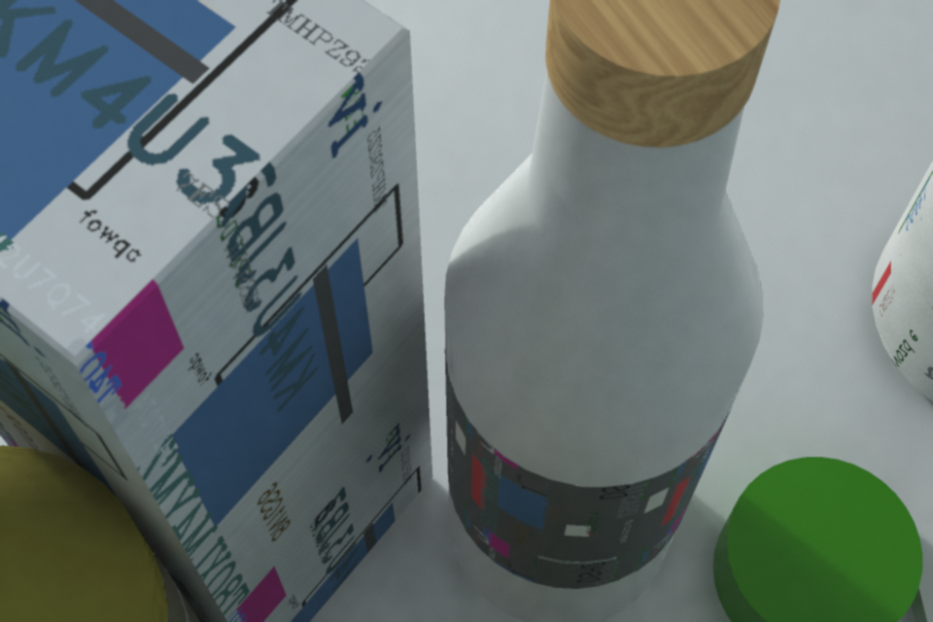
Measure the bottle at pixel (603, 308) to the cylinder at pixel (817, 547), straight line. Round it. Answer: 16 centimetres
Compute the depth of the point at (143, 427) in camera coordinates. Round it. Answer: 23 centimetres
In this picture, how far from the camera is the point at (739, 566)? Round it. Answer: 37 centimetres
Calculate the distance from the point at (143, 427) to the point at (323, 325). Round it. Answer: 5 centimetres
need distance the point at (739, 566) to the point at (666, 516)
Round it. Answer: 6 centimetres
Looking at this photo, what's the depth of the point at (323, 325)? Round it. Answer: 26 centimetres
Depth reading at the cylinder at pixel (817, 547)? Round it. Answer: 37 centimetres
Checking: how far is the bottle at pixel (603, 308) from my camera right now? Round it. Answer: 24 centimetres
